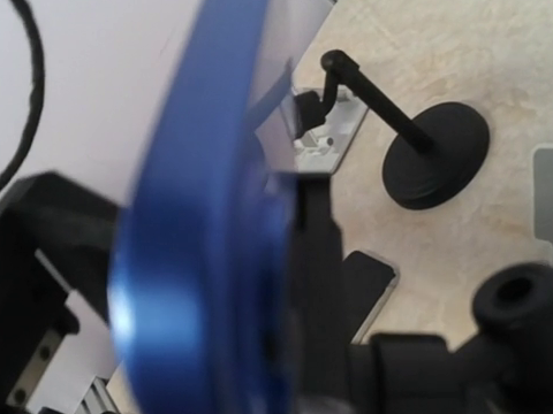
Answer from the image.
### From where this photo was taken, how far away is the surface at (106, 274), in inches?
7.9 inches

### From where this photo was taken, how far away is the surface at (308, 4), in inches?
37.4 inches

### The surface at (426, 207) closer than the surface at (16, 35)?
yep

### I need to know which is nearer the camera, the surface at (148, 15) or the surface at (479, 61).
the surface at (479, 61)

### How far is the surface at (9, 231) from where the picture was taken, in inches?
7.4 inches

